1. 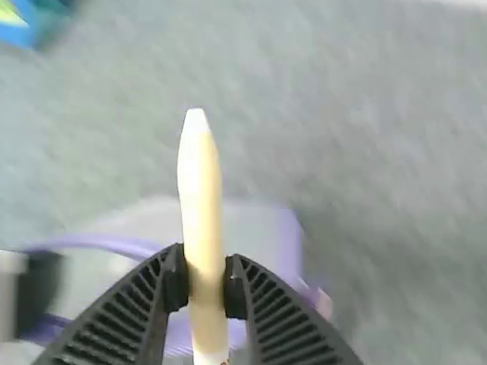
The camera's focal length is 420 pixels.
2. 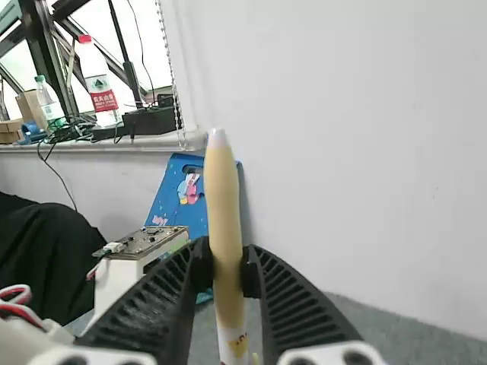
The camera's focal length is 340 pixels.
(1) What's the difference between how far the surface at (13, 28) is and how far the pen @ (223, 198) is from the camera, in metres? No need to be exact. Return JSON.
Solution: {"estimate_m": 1.63}
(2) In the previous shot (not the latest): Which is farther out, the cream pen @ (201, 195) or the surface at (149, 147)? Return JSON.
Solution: {"estimate": "surface at (149, 147)"}
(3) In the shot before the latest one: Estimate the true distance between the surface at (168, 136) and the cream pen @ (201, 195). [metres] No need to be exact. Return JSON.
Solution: {"estimate_m": 0.33}
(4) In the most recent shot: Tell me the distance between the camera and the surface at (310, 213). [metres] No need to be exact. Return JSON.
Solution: {"estimate_m": 0.55}
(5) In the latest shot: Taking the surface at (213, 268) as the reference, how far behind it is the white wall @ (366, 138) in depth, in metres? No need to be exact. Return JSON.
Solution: {"estimate_m": 0.33}
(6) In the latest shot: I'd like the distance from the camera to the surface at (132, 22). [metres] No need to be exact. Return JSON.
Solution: {"estimate_m": 0.99}
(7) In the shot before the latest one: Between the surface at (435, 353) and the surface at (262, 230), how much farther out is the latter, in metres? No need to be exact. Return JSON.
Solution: {"estimate_m": 0.07}
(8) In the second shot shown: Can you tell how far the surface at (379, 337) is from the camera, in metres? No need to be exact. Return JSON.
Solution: {"estimate_m": 0.46}
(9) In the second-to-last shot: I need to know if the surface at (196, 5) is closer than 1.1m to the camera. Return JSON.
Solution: {"estimate": true}
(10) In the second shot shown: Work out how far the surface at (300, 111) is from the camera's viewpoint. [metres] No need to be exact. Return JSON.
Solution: {"estimate_m": 0.51}
